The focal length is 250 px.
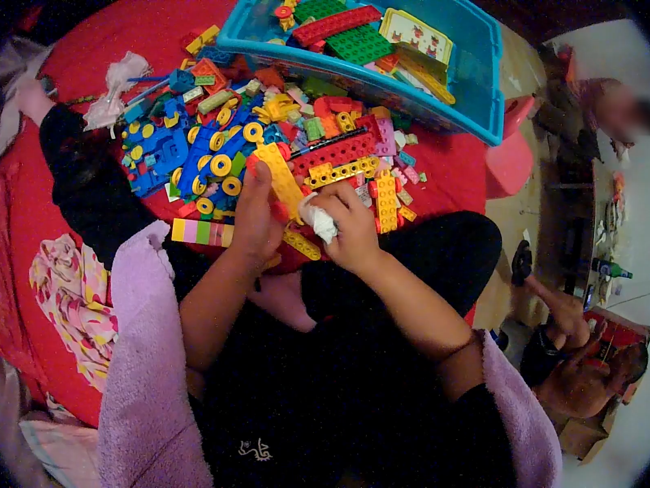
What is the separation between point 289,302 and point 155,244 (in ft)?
0.74

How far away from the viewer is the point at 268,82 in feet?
1.03

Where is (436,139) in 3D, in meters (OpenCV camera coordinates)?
(0.208, -0.199, 0.409)

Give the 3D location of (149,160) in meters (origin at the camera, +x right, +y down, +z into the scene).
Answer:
(-0.263, -0.128, 0.294)

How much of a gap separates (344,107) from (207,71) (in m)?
0.23

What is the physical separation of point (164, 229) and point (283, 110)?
0.25 meters

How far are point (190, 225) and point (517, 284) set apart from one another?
1675mm

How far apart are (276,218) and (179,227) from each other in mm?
146

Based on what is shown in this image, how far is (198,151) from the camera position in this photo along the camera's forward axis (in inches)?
11.81

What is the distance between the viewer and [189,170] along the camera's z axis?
0.31m

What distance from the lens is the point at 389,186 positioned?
386 mm

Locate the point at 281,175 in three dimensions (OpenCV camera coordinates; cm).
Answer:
(-5.3, -8.3, 29.4)

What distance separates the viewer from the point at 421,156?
414mm

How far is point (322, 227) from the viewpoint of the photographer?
0.905 feet

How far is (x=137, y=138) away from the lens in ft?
0.98

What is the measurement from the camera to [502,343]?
4.222 feet

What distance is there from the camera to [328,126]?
0.35 meters
